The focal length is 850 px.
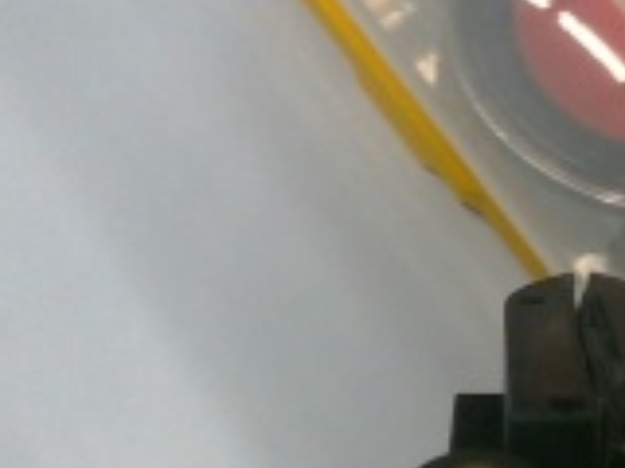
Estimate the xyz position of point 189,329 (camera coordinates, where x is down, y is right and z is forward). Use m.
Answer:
(0.037, -0.045, 0.341)

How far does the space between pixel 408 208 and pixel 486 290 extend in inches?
1.92

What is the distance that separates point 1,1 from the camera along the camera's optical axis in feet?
1.343

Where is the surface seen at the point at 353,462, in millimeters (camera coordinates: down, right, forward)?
(86, 16, 316)

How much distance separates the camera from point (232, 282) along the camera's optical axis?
34.9cm

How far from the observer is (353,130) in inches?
14.89

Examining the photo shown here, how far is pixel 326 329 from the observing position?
339 mm

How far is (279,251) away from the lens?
35.5 cm

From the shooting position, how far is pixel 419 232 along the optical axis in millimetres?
356

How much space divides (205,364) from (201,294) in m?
0.029

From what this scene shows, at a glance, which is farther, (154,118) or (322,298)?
(154,118)

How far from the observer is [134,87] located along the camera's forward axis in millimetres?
389

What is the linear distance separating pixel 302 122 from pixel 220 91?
38 mm

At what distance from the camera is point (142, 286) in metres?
0.350

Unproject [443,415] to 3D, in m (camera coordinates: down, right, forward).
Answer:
(0.070, 0.050, 0.321)

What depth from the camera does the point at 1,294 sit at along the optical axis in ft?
1.147

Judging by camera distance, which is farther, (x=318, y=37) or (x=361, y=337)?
(x=318, y=37)

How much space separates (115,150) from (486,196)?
154 millimetres

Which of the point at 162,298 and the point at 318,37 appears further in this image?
the point at 318,37

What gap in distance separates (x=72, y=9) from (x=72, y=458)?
0.651 feet

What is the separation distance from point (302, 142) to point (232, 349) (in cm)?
9.6
